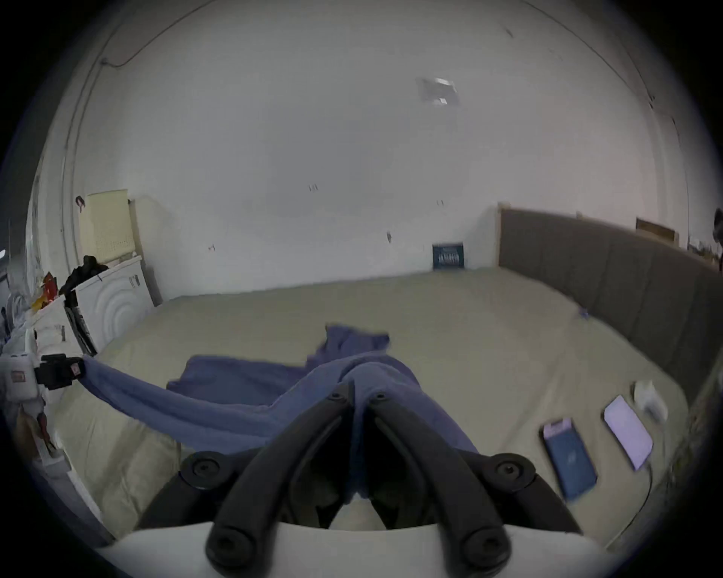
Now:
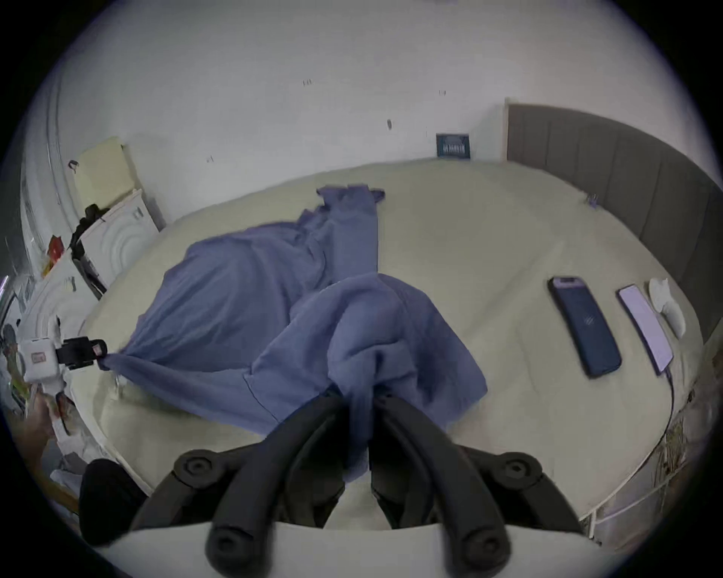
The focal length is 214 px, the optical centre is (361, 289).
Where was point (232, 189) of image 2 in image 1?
[230, 282]
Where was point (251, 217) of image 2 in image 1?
[252, 338]
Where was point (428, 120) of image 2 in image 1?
[425, 231]
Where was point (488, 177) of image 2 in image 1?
[484, 302]
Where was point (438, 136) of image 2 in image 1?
[434, 246]
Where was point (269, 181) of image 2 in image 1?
[268, 283]
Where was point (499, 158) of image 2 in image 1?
[491, 264]
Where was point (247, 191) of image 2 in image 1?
[245, 288]
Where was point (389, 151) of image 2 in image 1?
[387, 264]
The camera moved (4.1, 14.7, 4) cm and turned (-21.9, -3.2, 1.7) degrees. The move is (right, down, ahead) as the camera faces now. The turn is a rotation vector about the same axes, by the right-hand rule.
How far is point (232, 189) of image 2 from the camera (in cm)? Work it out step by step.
Same point in image 1: (230, 282)
Lens distortion: too large to triangulate
Depth ≈ 98.9 cm
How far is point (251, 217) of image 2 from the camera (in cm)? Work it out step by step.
Same point in image 1: (252, 338)
Lens distortion: too large to triangulate
Depth ≈ 57.3 cm
